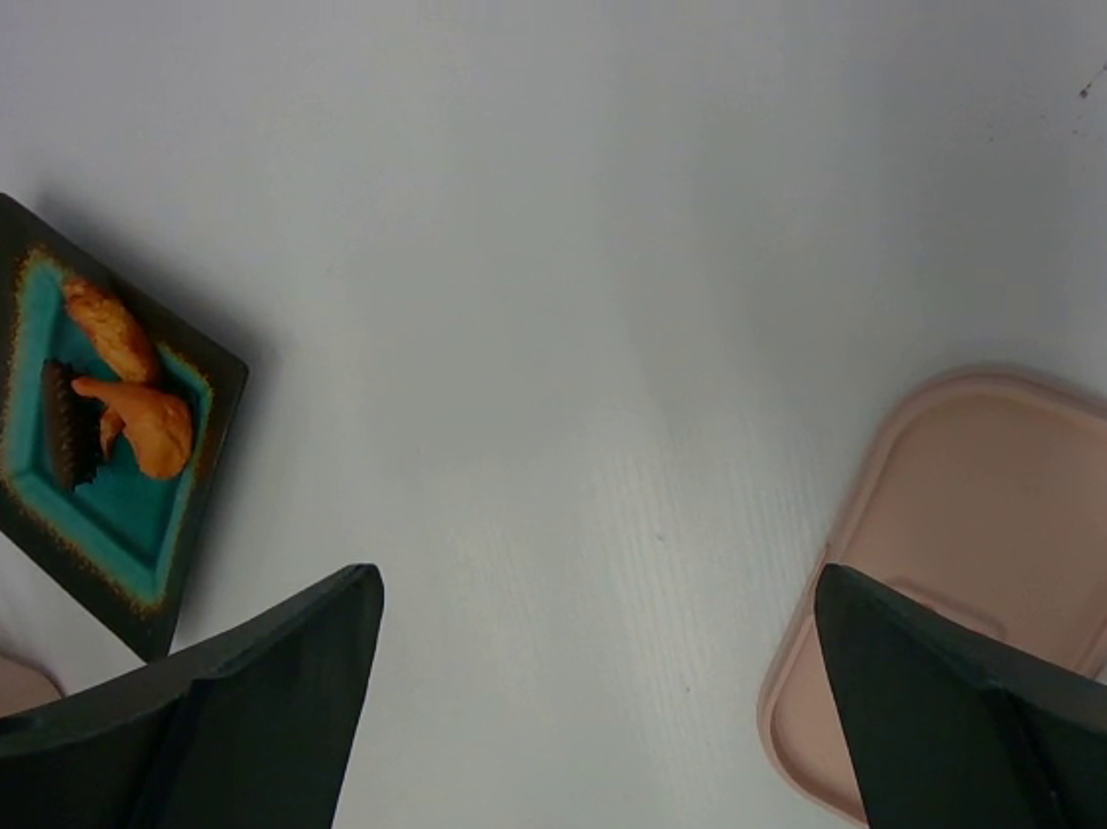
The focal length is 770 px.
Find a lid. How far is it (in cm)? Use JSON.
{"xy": [1015, 503], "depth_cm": 27.1}
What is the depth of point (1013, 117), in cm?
25.3
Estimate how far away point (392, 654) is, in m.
0.405
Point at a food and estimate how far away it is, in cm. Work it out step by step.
Location: (73, 447)
Edges: (66, 365), (77, 485)
Apparent span = sqrt((77 - 66)**2 + (485 - 365)**2) = 121 px
Actual span ~ 6.8 cm
Depth = focal length * actual span / apparent span = 770 * 6.8 / 121 = 43.3 cm
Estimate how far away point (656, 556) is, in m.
0.334
